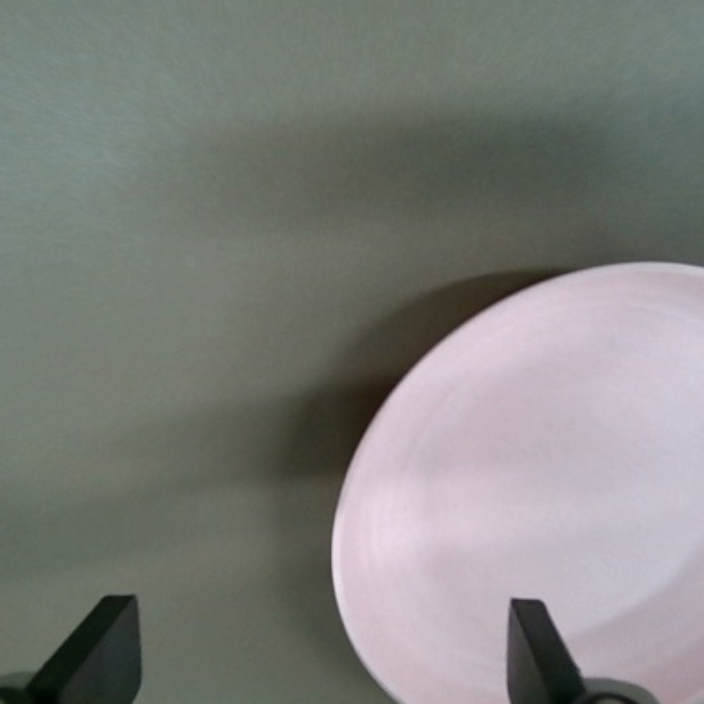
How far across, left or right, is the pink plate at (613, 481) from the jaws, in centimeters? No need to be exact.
right by 11
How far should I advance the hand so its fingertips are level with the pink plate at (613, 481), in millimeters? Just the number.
113
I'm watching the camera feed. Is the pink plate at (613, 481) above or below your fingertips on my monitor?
above
